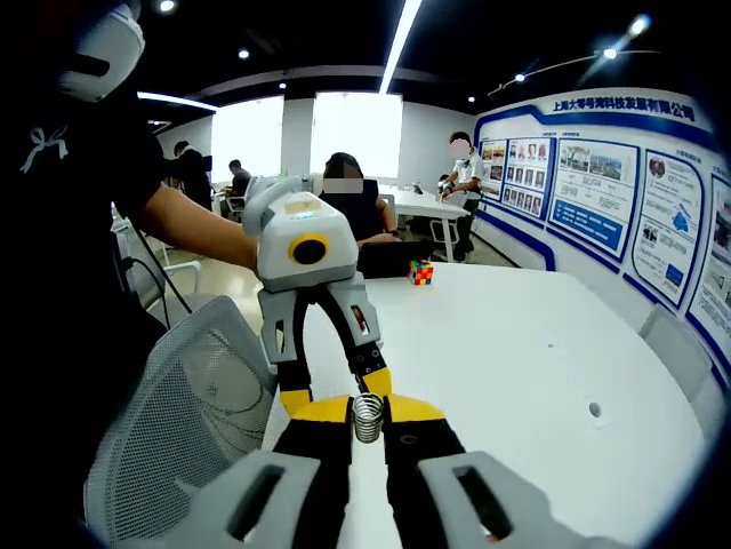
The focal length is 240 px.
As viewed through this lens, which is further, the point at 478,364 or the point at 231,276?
the point at 231,276

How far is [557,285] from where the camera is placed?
771 millimetres

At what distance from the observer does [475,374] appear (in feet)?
1.286

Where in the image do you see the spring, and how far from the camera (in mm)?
[367,419], 105 mm

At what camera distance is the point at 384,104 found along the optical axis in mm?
3696

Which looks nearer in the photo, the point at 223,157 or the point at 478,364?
the point at 478,364

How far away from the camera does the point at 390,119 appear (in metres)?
3.836

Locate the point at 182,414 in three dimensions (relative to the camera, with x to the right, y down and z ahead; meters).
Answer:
(-0.231, 0.162, 0.197)

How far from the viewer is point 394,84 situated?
3405 millimetres

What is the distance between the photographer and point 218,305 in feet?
0.978

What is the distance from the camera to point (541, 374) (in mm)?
377

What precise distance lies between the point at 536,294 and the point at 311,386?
75.8cm

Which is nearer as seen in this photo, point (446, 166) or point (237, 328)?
point (237, 328)

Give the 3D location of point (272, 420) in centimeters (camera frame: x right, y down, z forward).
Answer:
(-14.2, 19.9, 29.1)

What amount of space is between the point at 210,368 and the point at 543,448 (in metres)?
0.511

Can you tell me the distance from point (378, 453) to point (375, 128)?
483.8cm

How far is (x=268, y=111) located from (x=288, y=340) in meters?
5.300

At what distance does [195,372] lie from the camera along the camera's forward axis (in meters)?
0.244
